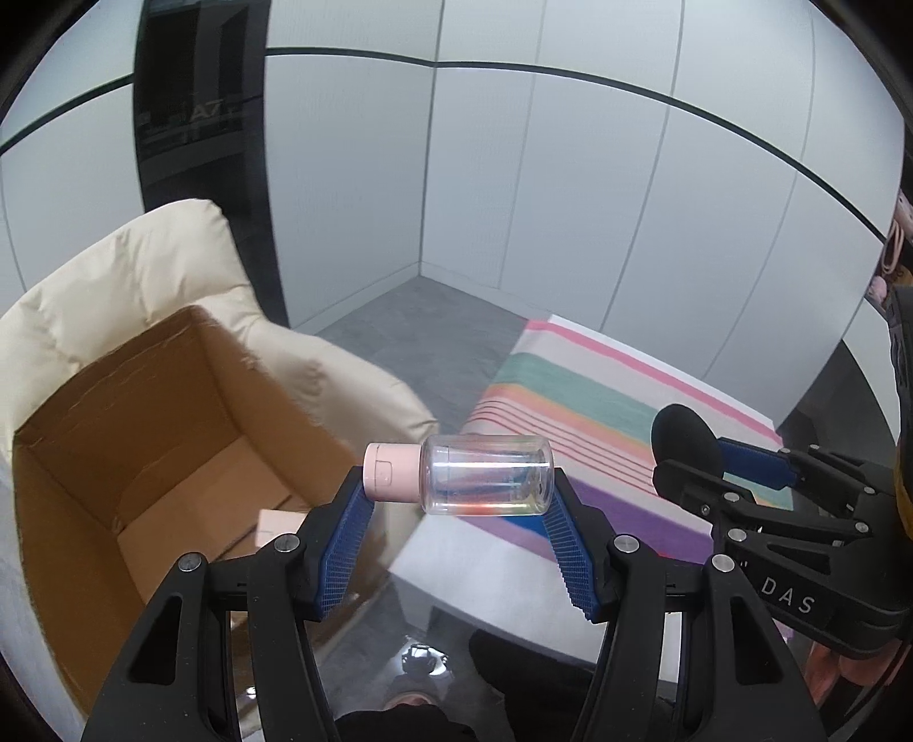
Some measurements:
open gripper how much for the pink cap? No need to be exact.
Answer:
approximately 0.02 meters
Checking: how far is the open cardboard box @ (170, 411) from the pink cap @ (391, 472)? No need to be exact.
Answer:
approximately 0.38 meters
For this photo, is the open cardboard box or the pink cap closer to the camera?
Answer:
the pink cap
